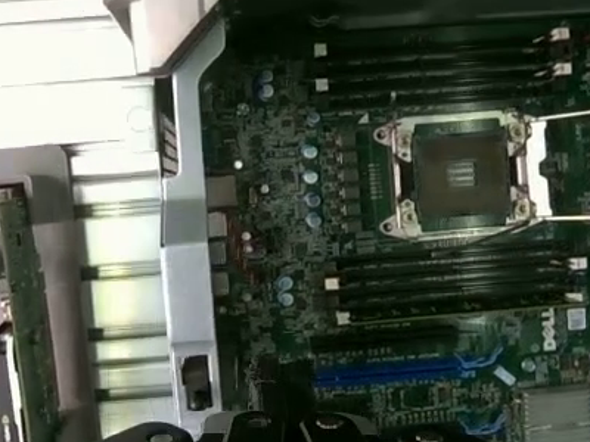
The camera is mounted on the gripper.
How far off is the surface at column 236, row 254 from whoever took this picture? 35.3 centimeters
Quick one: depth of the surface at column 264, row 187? 34.3 centimeters
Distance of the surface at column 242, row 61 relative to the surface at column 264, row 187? 7.9 centimeters
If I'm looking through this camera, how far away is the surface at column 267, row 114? 35.1 centimeters
